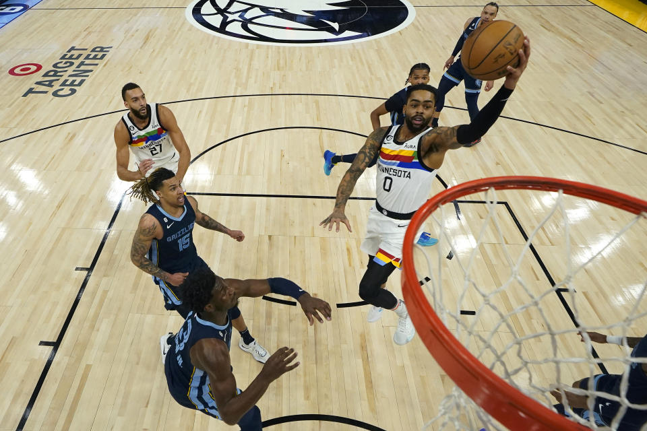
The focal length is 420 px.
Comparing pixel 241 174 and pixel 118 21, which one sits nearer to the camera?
pixel 241 174

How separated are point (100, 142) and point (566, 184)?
18.8 ft

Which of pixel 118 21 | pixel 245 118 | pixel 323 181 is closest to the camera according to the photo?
pixel 323 181

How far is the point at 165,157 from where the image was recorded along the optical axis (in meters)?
4.14

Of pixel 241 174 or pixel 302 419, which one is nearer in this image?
pixel 302 419

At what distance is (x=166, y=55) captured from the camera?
326 inches

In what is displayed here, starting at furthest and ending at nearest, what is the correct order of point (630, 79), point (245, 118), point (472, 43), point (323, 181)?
point (630, 79) → point (245, 118) → point (323, 181) → point (472, 43)

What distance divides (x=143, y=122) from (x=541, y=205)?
14.4 ft

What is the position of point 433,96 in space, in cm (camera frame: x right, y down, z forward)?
(75, -82, 292)

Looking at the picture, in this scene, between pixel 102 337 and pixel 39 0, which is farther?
pixel 39 0

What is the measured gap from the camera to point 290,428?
2941mm

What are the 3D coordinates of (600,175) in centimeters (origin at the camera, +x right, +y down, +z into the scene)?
(354, -51, 541)

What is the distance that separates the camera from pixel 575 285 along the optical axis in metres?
4.01

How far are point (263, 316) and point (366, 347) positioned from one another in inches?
36.2

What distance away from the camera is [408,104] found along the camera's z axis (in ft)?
9.66

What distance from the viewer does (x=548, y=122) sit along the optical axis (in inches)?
257

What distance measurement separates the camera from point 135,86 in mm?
3801

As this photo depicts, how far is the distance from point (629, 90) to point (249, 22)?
7746mm

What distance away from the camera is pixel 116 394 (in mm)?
3117

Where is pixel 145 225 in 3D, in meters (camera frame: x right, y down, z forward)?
(-1.20, 0.07, 2.85)

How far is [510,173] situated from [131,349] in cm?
472

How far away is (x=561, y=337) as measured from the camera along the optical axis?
353 centimetres

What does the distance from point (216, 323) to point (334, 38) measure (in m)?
8.26
